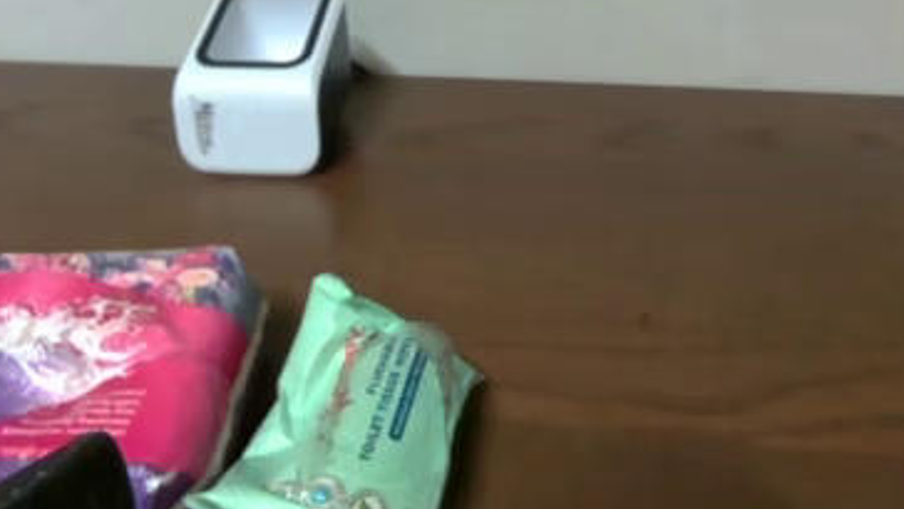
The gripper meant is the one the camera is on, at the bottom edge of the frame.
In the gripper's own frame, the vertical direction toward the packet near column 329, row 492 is down.
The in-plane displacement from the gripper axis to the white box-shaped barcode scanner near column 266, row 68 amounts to 0.147 m left and 0.052 m down.
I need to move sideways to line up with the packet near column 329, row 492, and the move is 0.057 m left.
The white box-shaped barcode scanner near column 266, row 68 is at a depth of 0.464 m.
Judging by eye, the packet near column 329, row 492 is 0.243 m from the camera.
